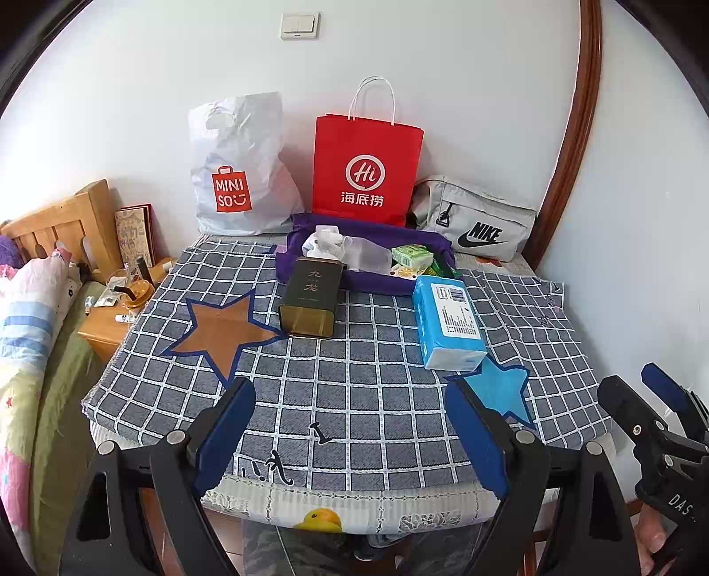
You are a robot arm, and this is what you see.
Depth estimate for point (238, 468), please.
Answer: I'd say 25.0cm.
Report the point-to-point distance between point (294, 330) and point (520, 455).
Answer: Straight line: 36.5cm.
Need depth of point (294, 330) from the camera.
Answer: It's about 40.1cm away.
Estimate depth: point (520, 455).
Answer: Somewhere near 6.2cm.
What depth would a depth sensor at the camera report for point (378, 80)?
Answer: Somewhere near 48.1cm.
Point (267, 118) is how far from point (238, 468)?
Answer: Roughly 55.1cm.
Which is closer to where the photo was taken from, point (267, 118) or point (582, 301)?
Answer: That would be point (267, 118).
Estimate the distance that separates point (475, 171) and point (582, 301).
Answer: Estimated: 48.1cm.
